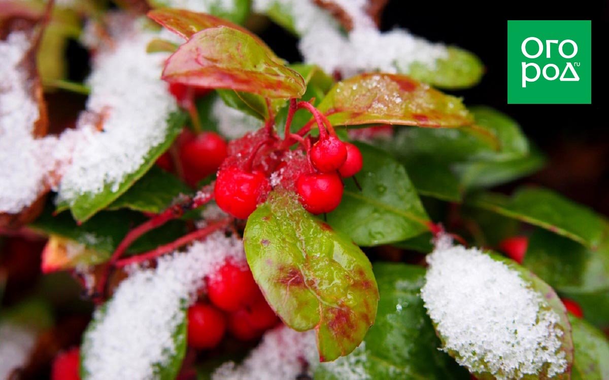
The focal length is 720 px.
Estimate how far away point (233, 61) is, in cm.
11.8
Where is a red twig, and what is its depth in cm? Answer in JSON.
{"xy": [143, 230], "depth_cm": 14.8}
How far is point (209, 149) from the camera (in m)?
0.159
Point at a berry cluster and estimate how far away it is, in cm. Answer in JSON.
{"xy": [286, 166], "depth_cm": 13.2}
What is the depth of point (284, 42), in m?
0.210
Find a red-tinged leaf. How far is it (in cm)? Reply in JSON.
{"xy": [311, 275], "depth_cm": 12.2}
